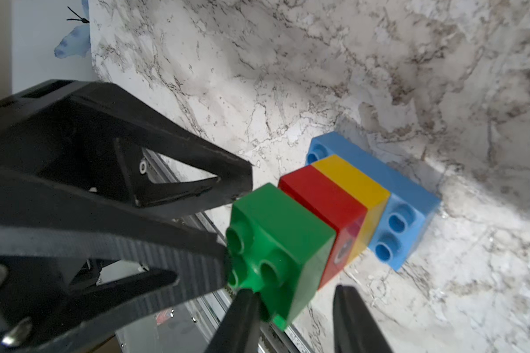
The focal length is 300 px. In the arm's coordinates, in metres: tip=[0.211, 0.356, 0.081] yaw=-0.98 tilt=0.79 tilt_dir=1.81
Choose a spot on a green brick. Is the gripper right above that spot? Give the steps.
Green brick: pixel (285, 243)
Going straight down, the gripper lands at: (316, 286)
Gap right in the image ≈ -0.003 m
Gap up in the image ≈ 0.020 m
Image right, in the arm's axes = (cos(yaw), sin(yaw)) = (cos(-0.98), sin(-0.98)) = (0.557, -0.830)
Image up, in the arm's axes = (-sin(yaw), cos(yaw)) = (0.830, 0.557)
Move = gap right · image right + gap up · image up = -0.003 · (0.557, -0.830) + 0.020 · (0.830, 0.557) = (0.015, 0.014) m
New position = tip + move = (0.211, 0.356) + (0.015, 0.014) = (0.226, 0.370) m
Distance to move = √(0.015² + 0.014²) = 0.021 m
Lined up (within 0.02 m)? 0.021 ≥ 0.02, so no
